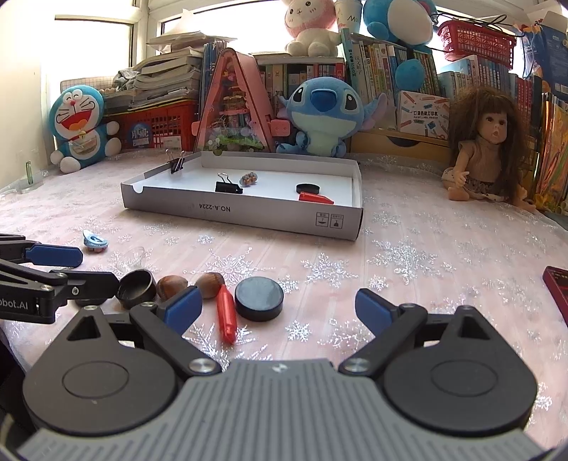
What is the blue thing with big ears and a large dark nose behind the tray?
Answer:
It is a Stitch plush toy.
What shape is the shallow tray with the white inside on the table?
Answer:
The tray is rectangular.
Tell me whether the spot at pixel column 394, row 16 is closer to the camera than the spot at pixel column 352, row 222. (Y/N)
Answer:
N.
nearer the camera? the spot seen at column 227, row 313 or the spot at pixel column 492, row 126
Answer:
spot seen at column 227, row 313
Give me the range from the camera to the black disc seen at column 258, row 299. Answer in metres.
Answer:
0.168
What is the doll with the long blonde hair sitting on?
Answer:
The doll's hair is brown, not blonde; it's sitting on the table.
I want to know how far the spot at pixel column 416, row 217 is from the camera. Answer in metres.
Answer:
0.311
